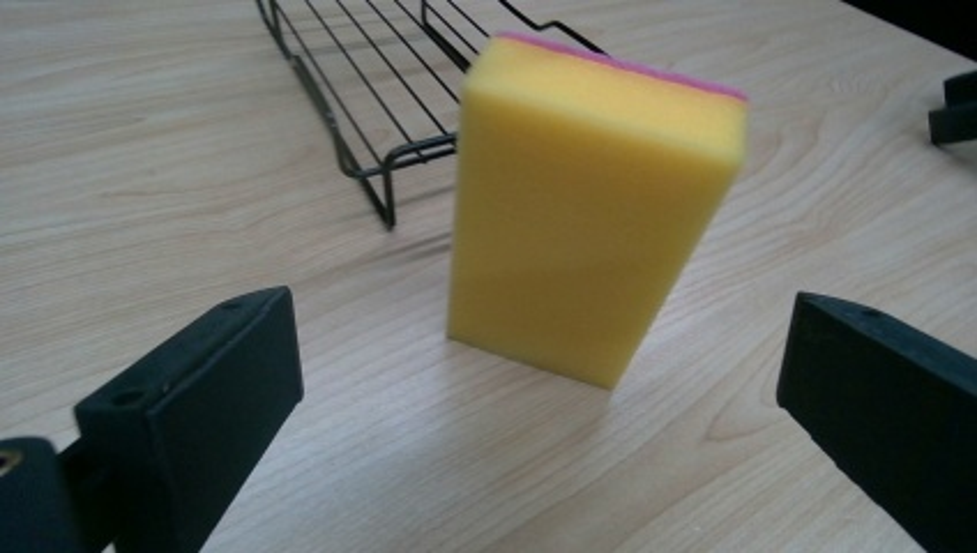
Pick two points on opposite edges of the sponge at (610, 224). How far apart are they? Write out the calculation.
True span ≈ 6.7 cm
Edges: (456, 183), (695, 247)
Span in the image = √((695 − 456)² + (247 − 183)²) = 247 px
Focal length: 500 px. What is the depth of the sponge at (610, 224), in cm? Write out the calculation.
Distance from the camera = focal length × true span / span in the image = 500 × 6.7 / 247 = 13.6 cm
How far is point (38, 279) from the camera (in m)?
0.198
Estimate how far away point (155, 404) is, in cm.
5.8
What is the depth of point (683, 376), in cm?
20.1
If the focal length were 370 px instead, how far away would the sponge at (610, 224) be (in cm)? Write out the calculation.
Distance from the camera = focal length × true span / span in the image = 370 × 6.7 / 247 = 10.0 cm
